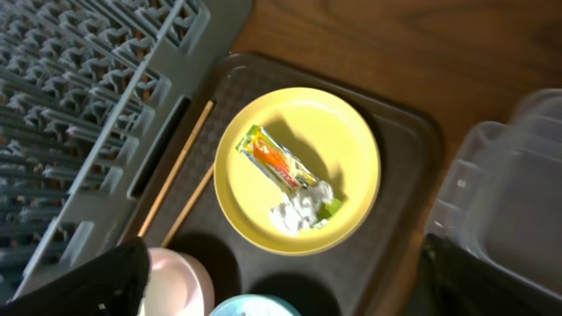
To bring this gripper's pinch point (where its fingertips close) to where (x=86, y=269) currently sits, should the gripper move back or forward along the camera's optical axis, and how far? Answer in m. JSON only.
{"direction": "back", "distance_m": 0.027}

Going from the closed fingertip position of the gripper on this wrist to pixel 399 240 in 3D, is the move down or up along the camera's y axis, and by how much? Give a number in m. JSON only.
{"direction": "down", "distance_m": 0.051}

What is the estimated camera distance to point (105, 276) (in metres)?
0.073

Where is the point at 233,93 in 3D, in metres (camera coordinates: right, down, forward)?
(-0.060, -0.083, 0.377)

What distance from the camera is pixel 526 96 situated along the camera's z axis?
0.937 feet

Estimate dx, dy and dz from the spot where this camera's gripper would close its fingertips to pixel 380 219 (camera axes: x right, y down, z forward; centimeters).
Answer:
(10.8, 3.2, 20.4)

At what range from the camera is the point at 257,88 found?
0.368 m

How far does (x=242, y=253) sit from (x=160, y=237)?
11.5 centimetres

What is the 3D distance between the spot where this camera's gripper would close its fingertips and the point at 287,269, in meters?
0.238

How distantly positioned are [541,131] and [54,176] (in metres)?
0.568

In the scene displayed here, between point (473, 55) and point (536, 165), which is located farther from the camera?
point (473, 55)

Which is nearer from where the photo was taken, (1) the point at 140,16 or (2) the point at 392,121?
(2) the point at 392,121

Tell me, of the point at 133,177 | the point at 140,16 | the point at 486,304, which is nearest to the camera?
the point at 486,304

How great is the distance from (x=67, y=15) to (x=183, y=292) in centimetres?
48.4

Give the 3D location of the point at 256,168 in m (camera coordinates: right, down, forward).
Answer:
(-0.026, 0.015, 0.342)

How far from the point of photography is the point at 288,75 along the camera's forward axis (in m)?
0.360

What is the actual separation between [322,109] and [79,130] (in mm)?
360

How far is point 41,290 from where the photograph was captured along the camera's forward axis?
0.197 ft

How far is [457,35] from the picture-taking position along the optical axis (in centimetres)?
31.6

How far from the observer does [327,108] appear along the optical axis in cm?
32.5

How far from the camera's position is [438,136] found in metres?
0.298

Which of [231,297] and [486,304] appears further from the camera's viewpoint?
[231,297]

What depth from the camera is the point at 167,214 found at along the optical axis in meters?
0.368

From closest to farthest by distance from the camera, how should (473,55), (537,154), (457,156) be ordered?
(537,154)
(457,156)
(473,55)

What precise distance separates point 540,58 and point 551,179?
0.140 m

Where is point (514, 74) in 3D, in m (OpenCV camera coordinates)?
(0.245, -0.085, 0.293)

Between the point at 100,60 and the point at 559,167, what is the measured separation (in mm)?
564
